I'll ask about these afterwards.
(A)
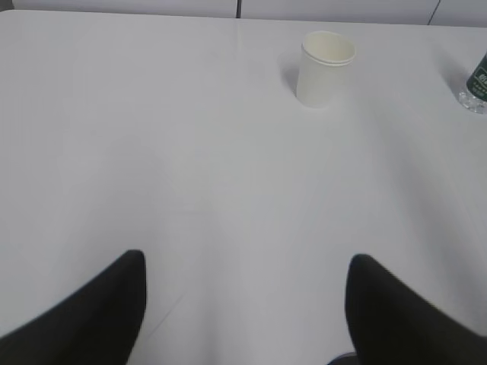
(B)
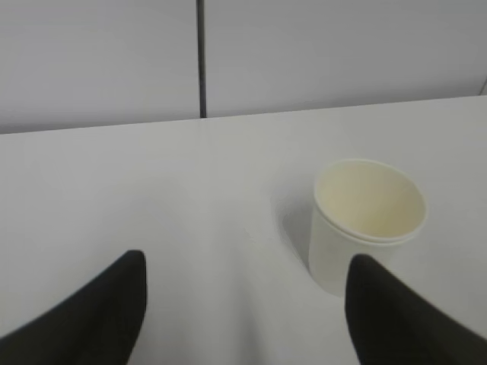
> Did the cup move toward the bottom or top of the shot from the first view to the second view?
bottom
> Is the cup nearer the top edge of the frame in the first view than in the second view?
yes
